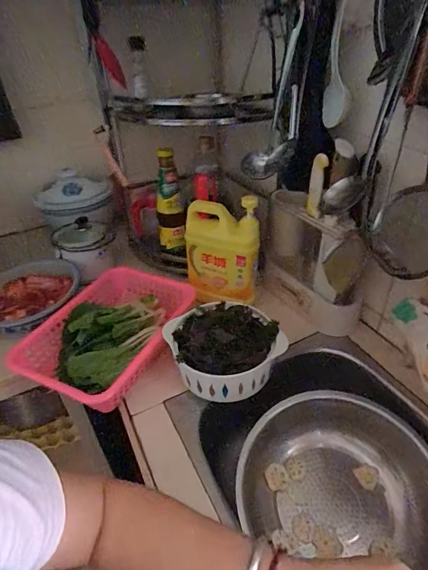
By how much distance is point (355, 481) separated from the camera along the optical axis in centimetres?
61.3

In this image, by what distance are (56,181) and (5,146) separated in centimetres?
14.0

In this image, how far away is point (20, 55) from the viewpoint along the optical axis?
0.703 m

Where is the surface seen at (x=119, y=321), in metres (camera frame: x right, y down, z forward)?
(-0.179, 0.068, 0.687)

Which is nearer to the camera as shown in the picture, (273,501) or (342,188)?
(342,188)

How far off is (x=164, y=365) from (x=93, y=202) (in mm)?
537

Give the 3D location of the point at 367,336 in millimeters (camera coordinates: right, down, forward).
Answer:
(297, 100, 701)

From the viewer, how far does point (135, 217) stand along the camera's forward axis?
0.955m

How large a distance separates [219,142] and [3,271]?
0.559 metres

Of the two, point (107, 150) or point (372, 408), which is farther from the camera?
point (107, 150)

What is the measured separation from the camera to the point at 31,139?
92.9 cm

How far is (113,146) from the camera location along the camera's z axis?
0.898 meters

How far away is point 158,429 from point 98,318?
0.889ft

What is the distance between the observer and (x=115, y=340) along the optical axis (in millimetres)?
651

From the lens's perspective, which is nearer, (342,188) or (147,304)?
(342,188)

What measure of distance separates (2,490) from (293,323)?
598 mm

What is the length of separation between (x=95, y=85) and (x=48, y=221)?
0.449 metres

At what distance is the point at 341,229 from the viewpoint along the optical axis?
612 mm

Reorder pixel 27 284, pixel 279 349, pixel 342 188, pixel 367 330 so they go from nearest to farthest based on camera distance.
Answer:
pixel 342 188, pixel 279 349, pixel 367 330, pixel 27 284

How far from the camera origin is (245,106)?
0.677 m

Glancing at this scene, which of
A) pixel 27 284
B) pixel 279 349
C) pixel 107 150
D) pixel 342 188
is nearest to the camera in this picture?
pixel 342 188

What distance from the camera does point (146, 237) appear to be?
929mm

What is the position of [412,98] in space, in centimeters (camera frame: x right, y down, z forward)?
(23.2, -21.8, 42.4)
